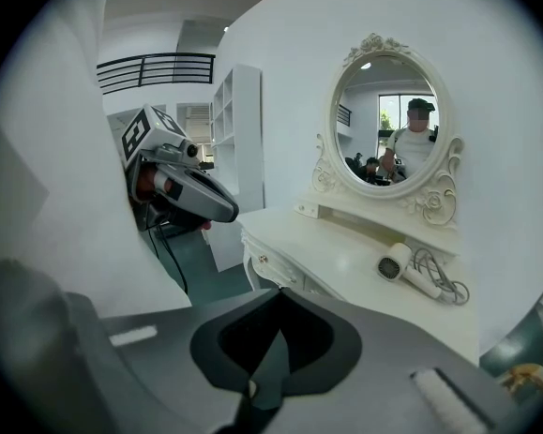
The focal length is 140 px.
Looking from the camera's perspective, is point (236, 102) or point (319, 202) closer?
point (319, 202)

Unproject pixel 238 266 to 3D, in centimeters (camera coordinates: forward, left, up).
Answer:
(150.5, 36.9, -54.8)

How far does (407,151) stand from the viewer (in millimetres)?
379

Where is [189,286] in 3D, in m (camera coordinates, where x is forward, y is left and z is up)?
(1.244, 0.833, -0.688)

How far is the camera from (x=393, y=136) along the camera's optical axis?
1.353 ft

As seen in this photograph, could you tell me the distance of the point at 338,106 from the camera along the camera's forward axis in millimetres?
561

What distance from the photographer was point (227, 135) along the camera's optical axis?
1292mm

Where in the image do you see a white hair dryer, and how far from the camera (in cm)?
(394,266), 26.6 cm

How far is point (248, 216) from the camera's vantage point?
755mm

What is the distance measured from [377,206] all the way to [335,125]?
448mm

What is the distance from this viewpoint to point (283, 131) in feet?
3.118

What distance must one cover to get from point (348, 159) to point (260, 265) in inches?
26.37

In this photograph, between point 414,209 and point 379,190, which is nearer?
point 414,209

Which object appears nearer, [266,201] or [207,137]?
[266,201]

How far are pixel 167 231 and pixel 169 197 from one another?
253.0 cm

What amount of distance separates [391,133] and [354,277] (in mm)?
580

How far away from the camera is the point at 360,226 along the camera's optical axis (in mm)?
581

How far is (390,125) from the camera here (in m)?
0.407
